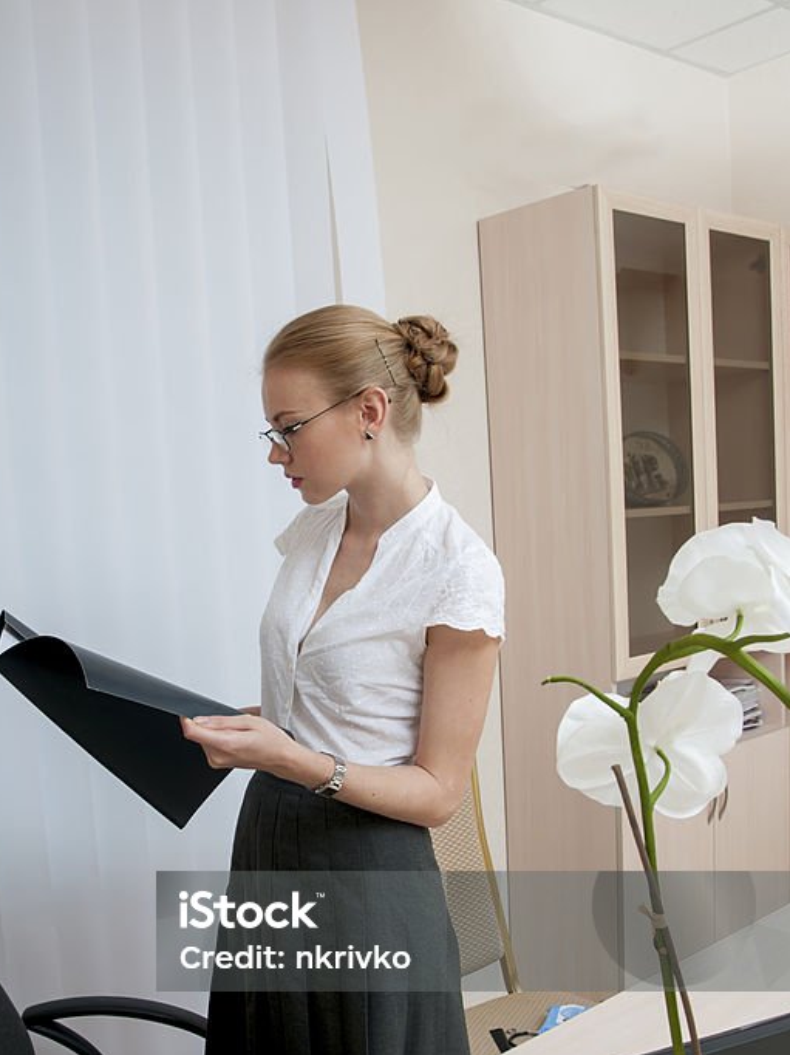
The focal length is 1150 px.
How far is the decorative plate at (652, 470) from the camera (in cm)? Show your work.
Endpoints: (653, 431), (653, 508)
True size ≈ 20.3 cm
Apparent size = 508 - 431 = 77 px
Distance = focal length × true size / apparent size = 1150 × 20.3 / 77 = 303.2 cm
